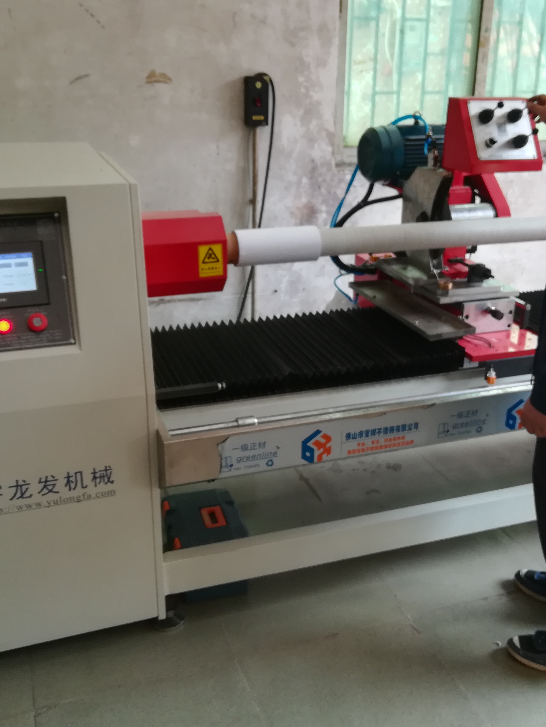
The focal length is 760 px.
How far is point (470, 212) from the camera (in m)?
2.345
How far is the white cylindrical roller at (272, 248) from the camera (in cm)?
209.9
